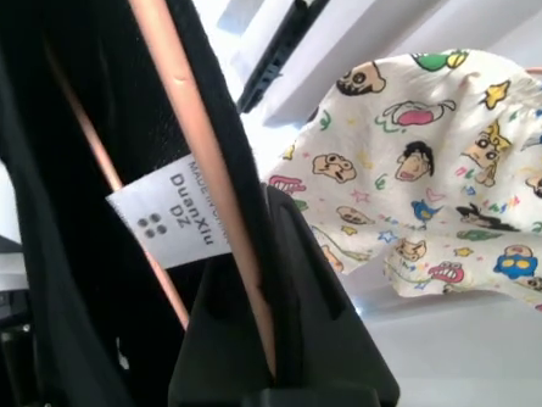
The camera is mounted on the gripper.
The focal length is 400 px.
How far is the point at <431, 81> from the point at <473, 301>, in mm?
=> Roughly 780 mm.
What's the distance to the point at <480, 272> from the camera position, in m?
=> The depth is 0.549 m.
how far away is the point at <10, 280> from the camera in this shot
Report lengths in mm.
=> Maybe 739 mm.
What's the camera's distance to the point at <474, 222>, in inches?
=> 17.9 in from the camera.
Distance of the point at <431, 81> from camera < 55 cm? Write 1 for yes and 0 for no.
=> 1
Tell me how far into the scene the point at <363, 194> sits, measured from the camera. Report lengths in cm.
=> The point at <363, 194> sits about 47.1 cm away.
